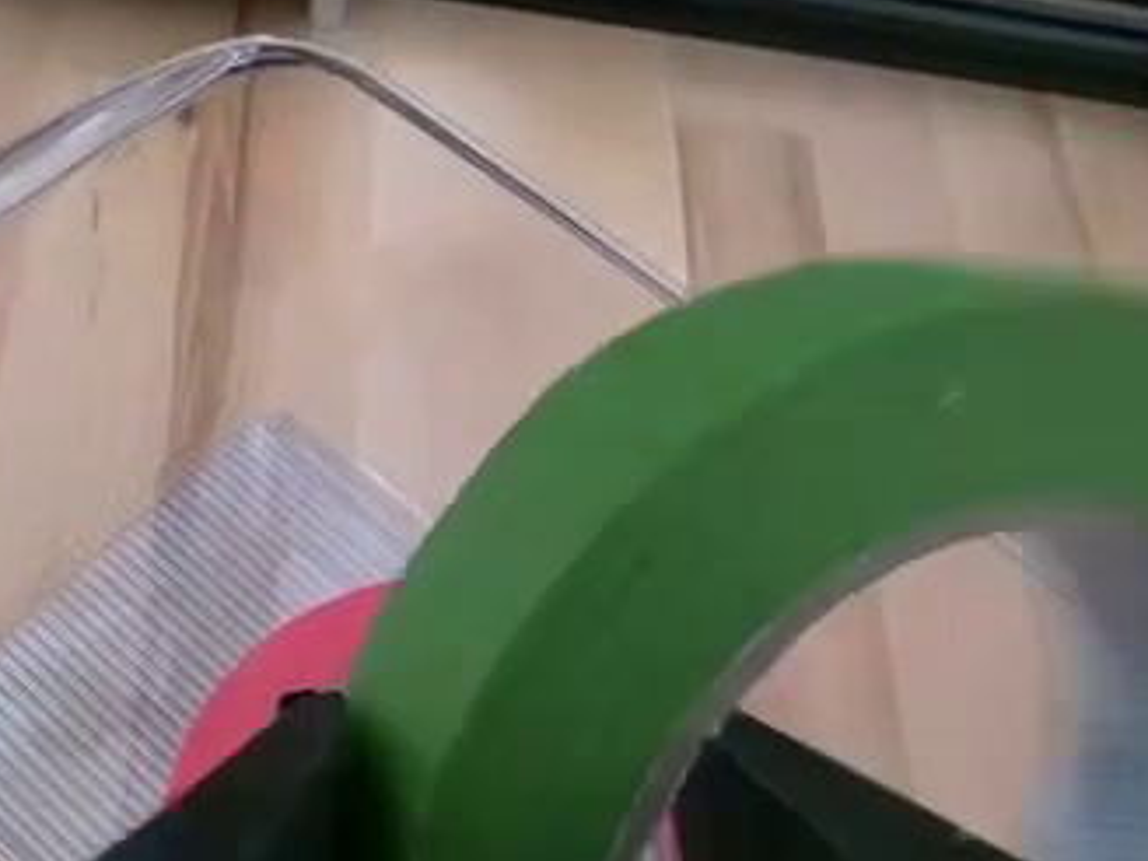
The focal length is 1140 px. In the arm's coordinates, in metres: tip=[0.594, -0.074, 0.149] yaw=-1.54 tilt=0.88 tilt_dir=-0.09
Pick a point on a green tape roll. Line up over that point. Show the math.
Green tape roll: pixel (869, 407)
Where the gripper would land: (520, 754)
Offset right in the picture: about 0.019 m
Offset up in the picture: about 0.014 m
Picture right, in the arm's axes = (cos(yaw), sin(yaw)) = (cos(-1.54), sin(-1.54)) = (0.031, -1.000)
Picture up, in the arm's axes = (-sin(yaw), cos(yaw)) = (1.000, 0.031)
Move = offset right * picture right + offset up * picture up = 0.019 * (0.031, -1.000) + 0.014 * (1.000, 0.031) = (0.015, -0.019) m
New position = tip + move = (0.594, -0.074) + (0.015, -0.019) = (0.609, -0.093) m
Distance to move = sqrt(0.015^2 + (-0.019)^2) = 0.024 m
Lined up before the move (within 0.02 m)? 0.024 >= 0.02, so no
